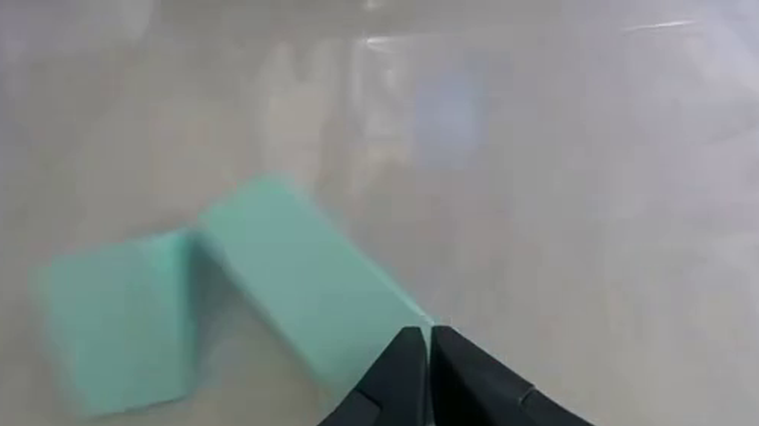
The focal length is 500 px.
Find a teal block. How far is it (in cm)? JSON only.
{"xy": [336, 305], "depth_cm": 12.1}
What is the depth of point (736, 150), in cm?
16.2
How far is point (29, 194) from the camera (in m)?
0.181
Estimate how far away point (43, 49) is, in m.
0.241
